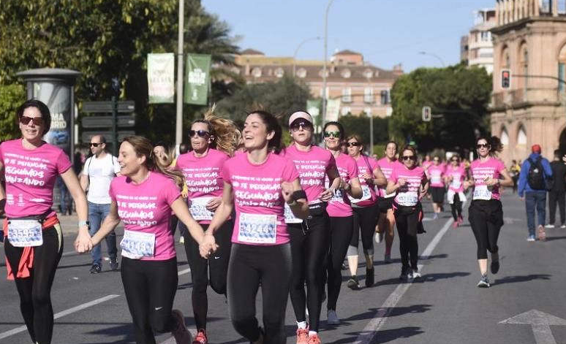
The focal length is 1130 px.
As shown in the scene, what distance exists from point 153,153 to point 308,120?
1751 mm

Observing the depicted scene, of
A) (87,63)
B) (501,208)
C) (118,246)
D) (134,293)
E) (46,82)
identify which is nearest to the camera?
(134,293)

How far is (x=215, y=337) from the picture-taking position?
997 cm

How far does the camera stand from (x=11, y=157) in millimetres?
7635

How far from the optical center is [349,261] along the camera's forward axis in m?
13.9

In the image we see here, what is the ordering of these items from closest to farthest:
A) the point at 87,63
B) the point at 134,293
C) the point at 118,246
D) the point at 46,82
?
1. the point at 134,293
2. the point at 118,246
3. the point at 46,82
4. the point at 87,63

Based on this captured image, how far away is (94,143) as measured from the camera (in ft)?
51.0

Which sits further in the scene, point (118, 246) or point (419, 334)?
point (118, 246)

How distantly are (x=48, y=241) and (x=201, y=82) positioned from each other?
25.1m

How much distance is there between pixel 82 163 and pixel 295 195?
30.8 meters

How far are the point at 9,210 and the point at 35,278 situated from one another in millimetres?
493

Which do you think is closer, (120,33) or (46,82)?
(46,82)

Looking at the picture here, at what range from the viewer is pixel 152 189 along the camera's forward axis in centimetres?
743

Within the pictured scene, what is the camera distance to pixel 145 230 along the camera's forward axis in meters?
7.37

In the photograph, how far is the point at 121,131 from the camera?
86.2 feet

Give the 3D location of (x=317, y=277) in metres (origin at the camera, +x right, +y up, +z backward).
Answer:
(0.28, -0.86, -9.24)

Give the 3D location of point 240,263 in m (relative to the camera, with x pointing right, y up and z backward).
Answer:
(-0.27, -0.58, -7.22)

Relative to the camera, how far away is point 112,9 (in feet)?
133

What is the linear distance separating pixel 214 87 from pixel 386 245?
164 ft

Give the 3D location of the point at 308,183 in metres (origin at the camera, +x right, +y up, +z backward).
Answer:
(0.21, -0.10, -9.33)

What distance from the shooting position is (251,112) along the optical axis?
7666mm

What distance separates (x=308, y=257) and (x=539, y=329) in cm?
276

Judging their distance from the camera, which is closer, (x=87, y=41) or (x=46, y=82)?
(x=46, y=82)
